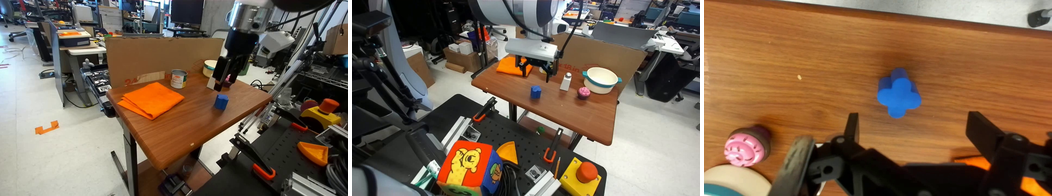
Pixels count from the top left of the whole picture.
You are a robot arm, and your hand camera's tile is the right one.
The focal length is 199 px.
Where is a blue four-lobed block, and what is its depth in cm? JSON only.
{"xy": [899, 96], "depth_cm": 19.9}
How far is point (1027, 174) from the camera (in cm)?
11.6
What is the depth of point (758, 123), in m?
0.261
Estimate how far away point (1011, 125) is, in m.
0.246
